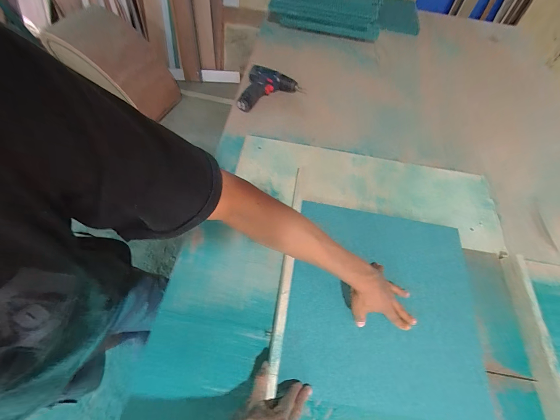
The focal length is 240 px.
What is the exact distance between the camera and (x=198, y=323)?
0.49 metres

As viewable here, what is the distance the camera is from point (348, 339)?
483 millimetres

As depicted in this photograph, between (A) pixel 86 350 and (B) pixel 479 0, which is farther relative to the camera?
(B) pixel 479 0

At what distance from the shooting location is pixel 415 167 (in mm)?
685

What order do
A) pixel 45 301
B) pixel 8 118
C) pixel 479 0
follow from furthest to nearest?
pixel 479 0, pixel 45 301, pixel 8 118

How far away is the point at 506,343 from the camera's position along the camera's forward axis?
0.52 metres

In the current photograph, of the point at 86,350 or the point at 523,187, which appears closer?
the point at 86,350

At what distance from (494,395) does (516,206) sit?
1.665 feet

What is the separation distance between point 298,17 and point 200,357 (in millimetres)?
1167

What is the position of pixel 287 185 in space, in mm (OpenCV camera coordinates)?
(19, -65, 655)

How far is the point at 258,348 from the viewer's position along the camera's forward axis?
483 mm

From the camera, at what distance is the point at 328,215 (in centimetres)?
59.3

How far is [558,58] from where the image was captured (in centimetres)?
160.9

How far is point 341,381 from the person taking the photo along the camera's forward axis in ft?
1.48

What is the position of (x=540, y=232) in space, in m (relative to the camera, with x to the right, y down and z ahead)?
(0.700, 0.060, 0.659)

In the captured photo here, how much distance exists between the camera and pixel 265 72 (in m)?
0.80

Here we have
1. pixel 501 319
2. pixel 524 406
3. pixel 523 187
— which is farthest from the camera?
pixel 523 187

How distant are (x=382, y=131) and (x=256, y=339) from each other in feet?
2.08

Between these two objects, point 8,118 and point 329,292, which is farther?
point 329,292

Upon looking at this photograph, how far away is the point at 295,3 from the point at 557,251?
1.11 meters

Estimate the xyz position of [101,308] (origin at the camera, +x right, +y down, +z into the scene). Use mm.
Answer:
(-348, 192, 474)

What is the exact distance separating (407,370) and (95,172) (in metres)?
0.58

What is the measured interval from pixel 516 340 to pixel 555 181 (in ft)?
1.81
